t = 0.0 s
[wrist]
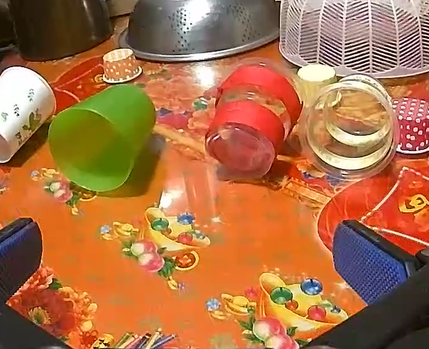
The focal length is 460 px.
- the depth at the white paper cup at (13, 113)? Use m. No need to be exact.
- Looks like 0.40 m.
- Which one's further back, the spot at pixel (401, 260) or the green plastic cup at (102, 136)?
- That would be the green plastic cup at (102, 136).
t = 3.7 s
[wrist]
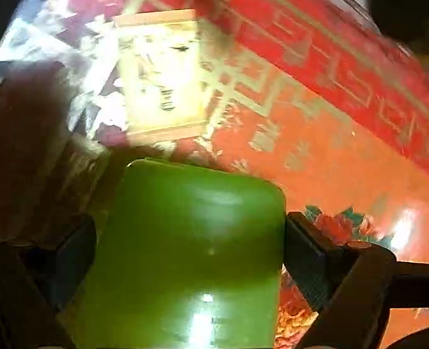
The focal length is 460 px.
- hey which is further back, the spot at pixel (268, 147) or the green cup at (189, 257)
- The spot at pixel (268, 147) is more distant.
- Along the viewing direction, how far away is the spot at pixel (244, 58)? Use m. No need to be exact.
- The camera is 0.17 m from the spot at pixel (244, 58).
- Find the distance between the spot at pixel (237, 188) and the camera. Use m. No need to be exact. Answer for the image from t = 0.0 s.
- Looks like 0.35 m.
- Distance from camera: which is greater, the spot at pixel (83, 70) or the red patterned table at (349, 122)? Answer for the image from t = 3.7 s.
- That would be the red patterned table at (349, 122).
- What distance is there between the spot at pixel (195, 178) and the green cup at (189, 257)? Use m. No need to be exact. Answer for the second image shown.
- Around 0.02 m, point to point.
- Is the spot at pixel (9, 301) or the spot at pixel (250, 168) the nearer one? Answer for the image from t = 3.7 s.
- Should be the spot at pixel (9, 301).
